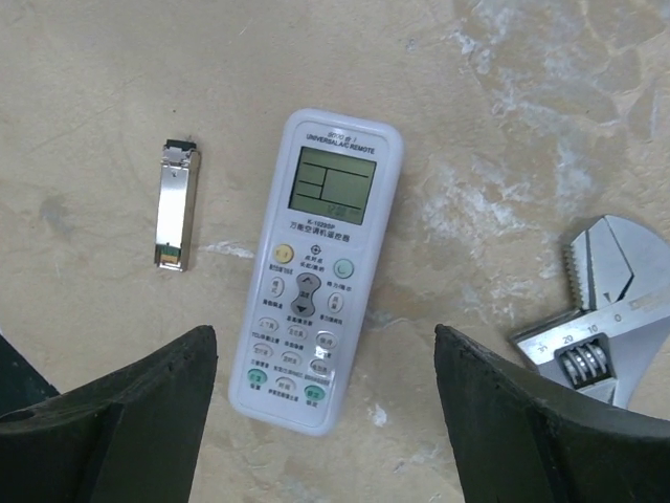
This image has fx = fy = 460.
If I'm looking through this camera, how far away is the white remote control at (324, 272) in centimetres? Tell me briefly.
I'd estimate 18.3 cm.

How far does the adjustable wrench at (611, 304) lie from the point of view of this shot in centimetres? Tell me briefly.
That's 17.3 cm.

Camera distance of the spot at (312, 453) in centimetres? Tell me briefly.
I'd estimate 21.2 cm.

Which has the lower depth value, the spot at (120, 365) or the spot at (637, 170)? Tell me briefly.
That would be the spot at (637, 170).

